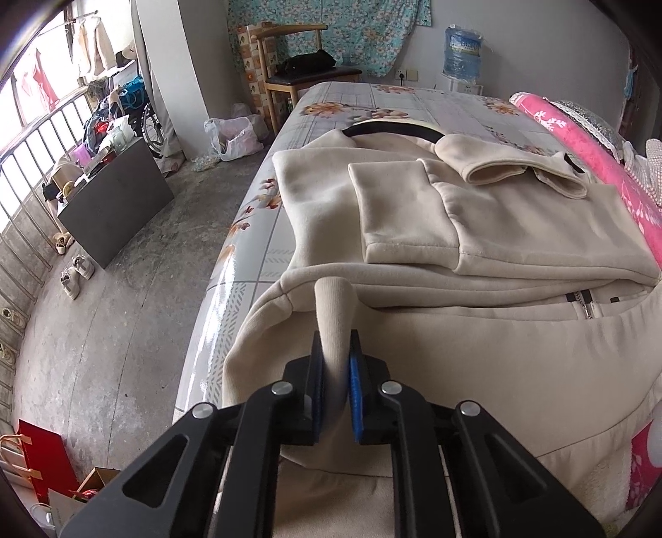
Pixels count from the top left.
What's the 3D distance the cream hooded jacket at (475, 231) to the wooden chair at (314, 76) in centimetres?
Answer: 116.2 cm.
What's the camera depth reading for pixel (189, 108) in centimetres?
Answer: 108.6 cm.
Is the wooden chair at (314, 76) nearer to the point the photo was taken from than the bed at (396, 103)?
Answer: No.
